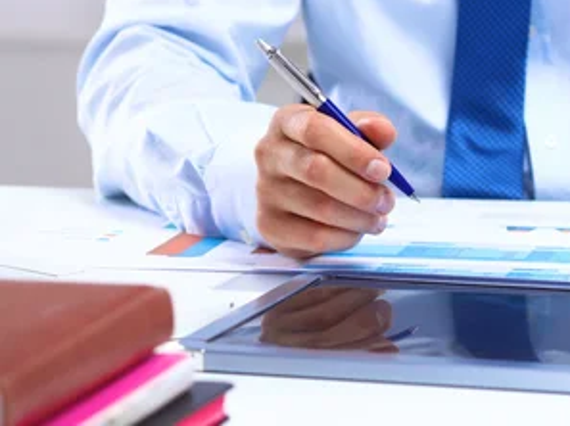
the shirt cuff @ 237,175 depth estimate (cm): 124.0
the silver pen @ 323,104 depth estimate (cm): 116.5
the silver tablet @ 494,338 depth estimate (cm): 100.7
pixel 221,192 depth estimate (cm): 124.4
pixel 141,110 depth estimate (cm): 136.6
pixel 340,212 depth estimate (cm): 116.6
